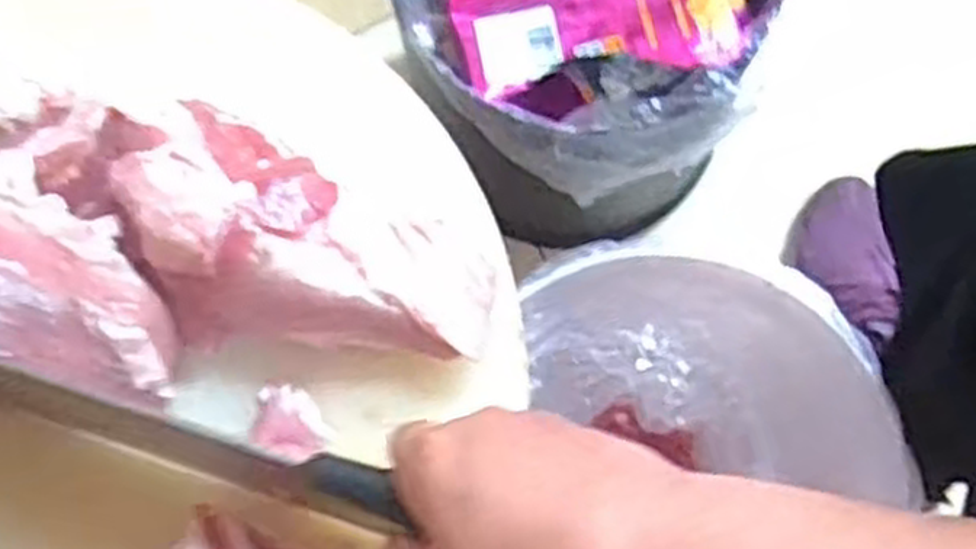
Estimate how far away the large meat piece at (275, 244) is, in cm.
45.6
